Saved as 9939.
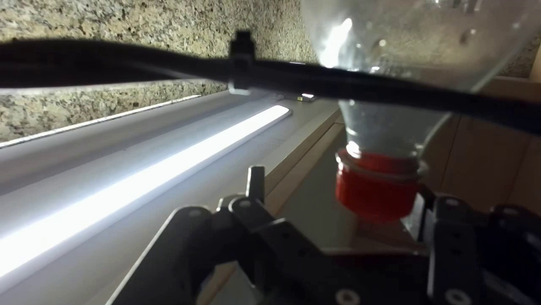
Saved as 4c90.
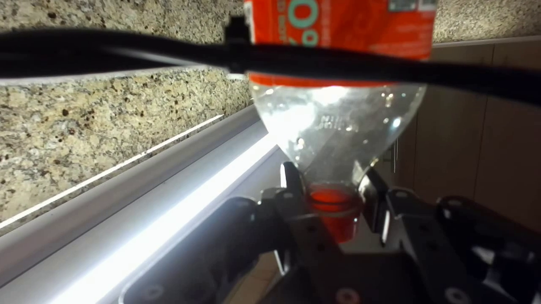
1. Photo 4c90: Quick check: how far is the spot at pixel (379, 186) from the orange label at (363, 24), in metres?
0.077 meters.
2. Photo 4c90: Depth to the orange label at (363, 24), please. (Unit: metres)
0.091 meters.
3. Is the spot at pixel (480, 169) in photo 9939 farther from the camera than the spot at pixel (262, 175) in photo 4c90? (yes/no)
Yes.
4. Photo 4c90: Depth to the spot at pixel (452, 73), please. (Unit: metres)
0.085 meters.
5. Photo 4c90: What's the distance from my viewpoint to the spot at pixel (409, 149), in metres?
1.746 meters.
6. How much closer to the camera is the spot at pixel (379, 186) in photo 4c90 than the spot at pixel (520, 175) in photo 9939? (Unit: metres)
1.366 meters.
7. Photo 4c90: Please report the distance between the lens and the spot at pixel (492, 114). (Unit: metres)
1.524 meters.
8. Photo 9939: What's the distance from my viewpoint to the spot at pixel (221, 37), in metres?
0.655 meters.
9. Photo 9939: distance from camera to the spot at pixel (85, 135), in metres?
0.402 meters.
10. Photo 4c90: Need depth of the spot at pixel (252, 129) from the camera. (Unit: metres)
0.698 meters.
